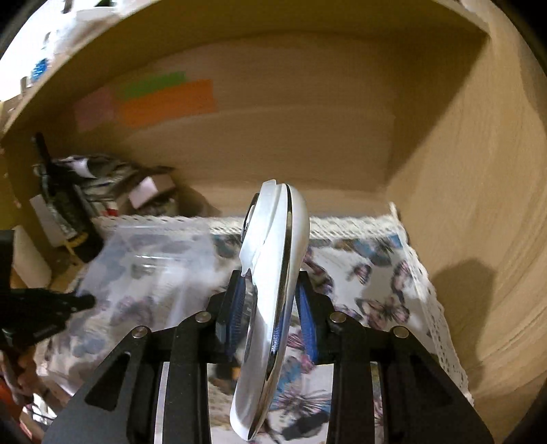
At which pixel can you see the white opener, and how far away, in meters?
(273, 290), 0.093 meters

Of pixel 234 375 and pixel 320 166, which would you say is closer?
pixel 234 375

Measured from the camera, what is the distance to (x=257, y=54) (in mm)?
249

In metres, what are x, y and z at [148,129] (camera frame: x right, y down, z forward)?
(-0.236, -0.192, 0.339)

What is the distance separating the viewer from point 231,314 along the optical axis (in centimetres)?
8.0

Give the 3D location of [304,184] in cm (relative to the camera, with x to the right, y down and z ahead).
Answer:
(6.8, -8.0, 38.9)

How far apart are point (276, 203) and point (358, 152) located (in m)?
0.296

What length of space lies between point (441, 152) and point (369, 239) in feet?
0.591

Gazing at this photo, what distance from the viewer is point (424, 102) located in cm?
18.7

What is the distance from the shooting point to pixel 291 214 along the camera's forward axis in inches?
4.34

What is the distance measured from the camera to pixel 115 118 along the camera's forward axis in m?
0.318

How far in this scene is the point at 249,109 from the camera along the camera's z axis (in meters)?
0.312

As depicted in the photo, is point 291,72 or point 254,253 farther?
point 291,72

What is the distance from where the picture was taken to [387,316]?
8.61 inches

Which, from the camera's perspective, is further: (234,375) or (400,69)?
(400,69)

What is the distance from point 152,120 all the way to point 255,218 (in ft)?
1.197

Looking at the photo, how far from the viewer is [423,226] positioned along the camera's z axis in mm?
233

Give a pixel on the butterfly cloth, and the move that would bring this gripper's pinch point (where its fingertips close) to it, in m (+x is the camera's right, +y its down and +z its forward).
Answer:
(375, 273), offset (0.155, 0.031, 0.143)

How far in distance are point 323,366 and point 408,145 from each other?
0.325 meters
